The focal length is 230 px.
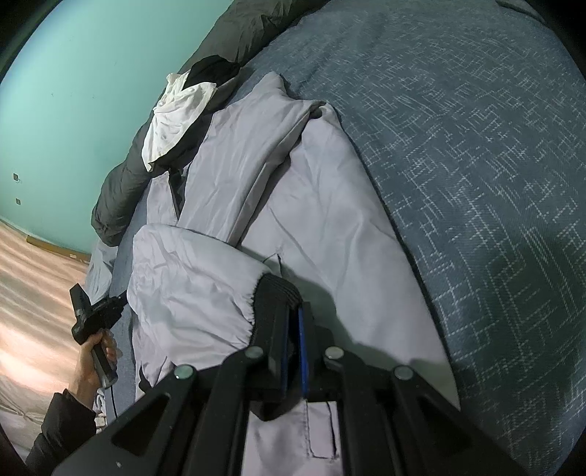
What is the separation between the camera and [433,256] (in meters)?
0.097

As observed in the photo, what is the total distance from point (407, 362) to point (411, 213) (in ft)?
0.260

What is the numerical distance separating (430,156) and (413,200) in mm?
35

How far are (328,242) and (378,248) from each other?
0.036 m

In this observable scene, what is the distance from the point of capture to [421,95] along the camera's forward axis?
0.126m

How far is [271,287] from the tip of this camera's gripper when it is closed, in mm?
20

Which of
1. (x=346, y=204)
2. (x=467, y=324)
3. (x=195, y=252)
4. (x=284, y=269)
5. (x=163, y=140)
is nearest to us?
(x=467, y=324)

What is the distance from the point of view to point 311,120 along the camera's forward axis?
0.182 meters

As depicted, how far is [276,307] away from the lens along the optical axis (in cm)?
11.4

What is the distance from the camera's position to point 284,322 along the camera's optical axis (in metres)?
0.101

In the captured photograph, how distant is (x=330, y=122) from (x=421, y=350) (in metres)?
0.177

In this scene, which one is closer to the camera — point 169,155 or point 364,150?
point 364,150

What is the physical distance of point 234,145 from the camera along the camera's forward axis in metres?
0.246

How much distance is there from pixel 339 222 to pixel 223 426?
4.50 inches

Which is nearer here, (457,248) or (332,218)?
(457,248)

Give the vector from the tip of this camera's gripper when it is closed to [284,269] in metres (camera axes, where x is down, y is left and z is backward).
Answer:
(-0.021, 0.006, -0.032)

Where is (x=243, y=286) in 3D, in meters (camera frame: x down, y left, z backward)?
(0.028, 0.035, -0.158)

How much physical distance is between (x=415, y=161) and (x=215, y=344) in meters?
0.196

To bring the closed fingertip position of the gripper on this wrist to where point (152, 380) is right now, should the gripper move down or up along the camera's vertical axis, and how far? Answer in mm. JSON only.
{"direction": "down", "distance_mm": 155}

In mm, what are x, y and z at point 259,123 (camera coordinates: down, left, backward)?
(-129, 32, -205)

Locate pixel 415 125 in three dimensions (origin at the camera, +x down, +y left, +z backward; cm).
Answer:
(-8.8, -8.9, -12.5)

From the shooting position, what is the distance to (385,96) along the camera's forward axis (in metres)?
0.151

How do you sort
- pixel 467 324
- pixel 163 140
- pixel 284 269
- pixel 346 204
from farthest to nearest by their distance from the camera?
pixel 163 140 → pixel 284 269 → pixel 346 204 → pixel 467 324

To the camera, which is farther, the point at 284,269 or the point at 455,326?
the point at 284,269

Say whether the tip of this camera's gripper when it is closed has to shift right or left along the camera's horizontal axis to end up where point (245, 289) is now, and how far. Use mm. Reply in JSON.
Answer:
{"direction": "left", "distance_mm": 34}

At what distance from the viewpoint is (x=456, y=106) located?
10.2 cm

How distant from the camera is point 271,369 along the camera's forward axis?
7.4 centimetres
